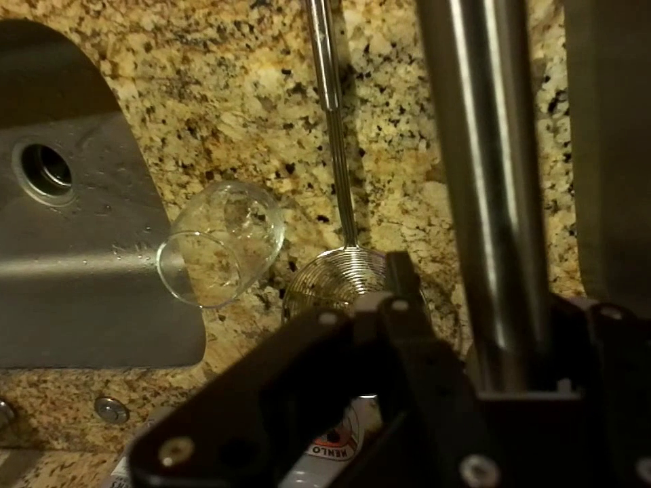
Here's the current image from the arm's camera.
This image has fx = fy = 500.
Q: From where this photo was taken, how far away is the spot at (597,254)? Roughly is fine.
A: 16 in.
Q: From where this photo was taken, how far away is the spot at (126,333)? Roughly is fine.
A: 28 in.
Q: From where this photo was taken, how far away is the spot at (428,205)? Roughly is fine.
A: 17 in.
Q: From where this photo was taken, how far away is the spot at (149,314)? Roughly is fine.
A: 29 in.
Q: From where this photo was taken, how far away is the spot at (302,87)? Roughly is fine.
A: 16 in.
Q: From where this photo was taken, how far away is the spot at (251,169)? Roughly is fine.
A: 18 in.
